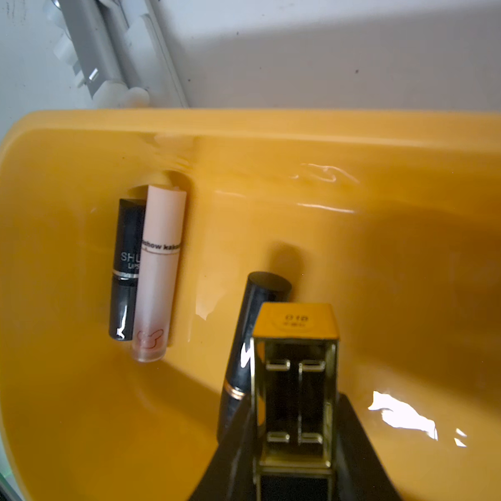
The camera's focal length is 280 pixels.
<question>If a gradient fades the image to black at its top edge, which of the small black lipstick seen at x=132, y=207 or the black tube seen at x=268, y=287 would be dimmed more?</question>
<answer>The small black lipstick</answer>
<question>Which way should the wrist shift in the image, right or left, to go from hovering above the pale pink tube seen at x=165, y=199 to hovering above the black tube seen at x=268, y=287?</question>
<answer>Right</answer>
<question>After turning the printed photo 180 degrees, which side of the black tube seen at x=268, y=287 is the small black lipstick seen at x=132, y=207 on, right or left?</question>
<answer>Right</answer>
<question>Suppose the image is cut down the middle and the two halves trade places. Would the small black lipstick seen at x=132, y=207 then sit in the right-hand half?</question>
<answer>Yes</answer>
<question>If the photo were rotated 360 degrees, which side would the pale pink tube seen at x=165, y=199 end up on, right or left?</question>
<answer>Left</answer>
